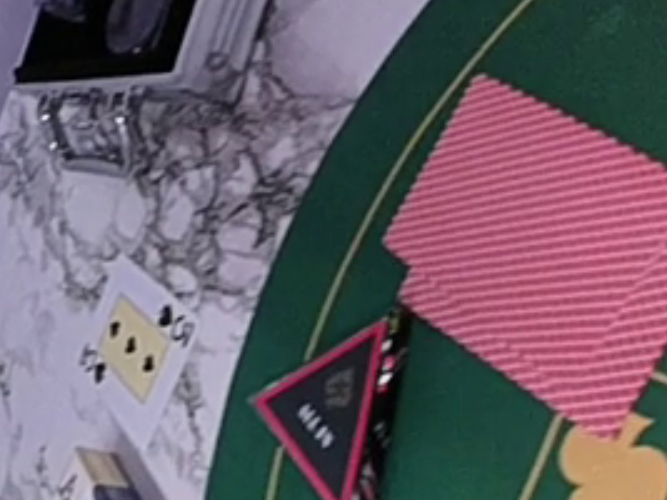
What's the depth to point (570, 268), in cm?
Roughly 22.7 centimeters.
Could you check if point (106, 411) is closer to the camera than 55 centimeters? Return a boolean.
True
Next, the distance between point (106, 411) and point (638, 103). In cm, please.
Roughly 27.0 centimeters in a straight line.
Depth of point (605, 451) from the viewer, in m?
Around 0.204 meters.
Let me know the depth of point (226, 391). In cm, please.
It's roughly 32.1 centimeters from the lens.
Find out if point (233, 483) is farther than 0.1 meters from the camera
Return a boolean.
True
